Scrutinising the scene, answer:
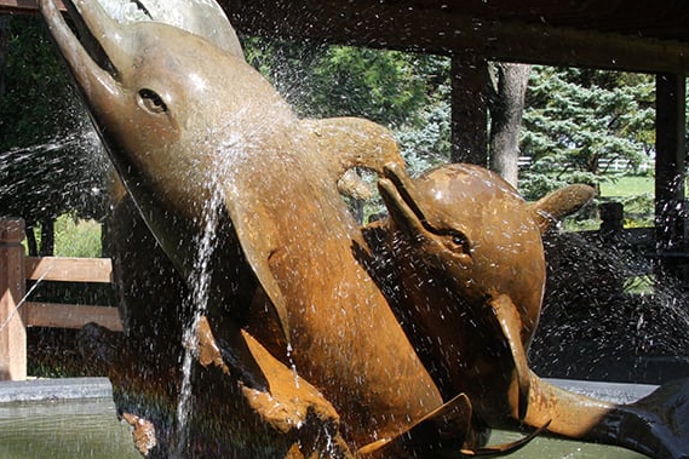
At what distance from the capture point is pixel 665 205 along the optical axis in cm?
1683

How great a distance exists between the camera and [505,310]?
432 cm

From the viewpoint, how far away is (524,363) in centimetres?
432

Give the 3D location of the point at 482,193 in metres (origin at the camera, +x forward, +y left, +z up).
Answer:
(4.33, -0.49, 0.13)

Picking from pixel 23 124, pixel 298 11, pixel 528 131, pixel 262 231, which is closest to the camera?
pixel 262 231

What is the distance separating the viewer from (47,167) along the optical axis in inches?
736

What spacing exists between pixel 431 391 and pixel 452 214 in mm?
772

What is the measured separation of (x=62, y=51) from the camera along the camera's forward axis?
410 centimetres

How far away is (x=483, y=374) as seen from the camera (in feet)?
15.0

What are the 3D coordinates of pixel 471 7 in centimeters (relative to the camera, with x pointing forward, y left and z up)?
(1227, -127, 222)

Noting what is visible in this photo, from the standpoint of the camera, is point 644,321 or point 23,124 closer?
point 644,321

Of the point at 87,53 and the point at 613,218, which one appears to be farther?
the point at 613,218

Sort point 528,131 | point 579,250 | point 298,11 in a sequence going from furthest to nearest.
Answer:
point 528,131 > point 579,250 > point 298,11

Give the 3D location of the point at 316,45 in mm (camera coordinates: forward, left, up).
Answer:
(11956, 275, 1811)

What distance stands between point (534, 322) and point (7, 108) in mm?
15961

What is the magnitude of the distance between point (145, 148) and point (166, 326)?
0.86 m

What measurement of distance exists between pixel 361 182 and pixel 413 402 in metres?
0.86

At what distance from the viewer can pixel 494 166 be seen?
1977 centimetres

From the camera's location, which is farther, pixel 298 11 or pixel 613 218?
pixel 613 218

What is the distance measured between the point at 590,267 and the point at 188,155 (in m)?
10.3

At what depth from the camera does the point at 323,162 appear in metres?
4.39

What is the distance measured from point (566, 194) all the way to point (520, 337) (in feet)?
1.80

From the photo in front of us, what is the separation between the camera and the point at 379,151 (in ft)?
14.3
